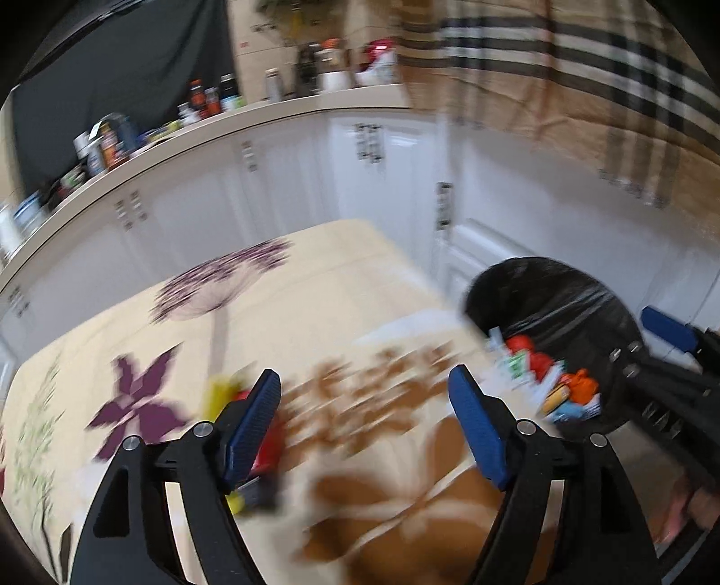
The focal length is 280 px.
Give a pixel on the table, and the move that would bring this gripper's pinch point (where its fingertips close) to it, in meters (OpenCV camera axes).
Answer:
(314,287), offset (-0.042, -0.047, 0.106)

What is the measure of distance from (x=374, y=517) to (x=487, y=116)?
48.3 cm

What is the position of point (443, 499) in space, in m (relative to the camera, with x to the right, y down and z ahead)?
(0.040, 0.099, 0.108)

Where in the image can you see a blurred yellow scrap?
(215,391)

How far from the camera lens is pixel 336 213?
116.2cm

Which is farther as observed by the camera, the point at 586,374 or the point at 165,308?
the point at 586,374

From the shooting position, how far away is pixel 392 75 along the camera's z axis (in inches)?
25.77

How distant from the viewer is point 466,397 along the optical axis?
9.3 centimetres

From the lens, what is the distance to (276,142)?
84.1 cm

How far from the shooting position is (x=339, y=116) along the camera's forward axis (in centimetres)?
78.7

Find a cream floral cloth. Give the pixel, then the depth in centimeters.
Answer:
[251,265], 27.6 centimeters

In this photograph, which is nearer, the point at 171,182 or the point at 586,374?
the point at 586,374

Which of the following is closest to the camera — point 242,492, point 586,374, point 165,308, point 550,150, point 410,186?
point 242,492

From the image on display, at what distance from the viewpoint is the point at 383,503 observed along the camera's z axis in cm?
11.1

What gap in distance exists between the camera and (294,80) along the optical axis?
3.365ft

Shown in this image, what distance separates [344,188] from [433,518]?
3.523 ft

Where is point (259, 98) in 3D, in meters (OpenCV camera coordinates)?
(-0.542, -1.062, 1.074)

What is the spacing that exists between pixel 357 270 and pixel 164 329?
199 mm

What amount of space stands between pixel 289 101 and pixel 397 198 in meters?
0.54

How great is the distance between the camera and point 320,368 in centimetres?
17.6
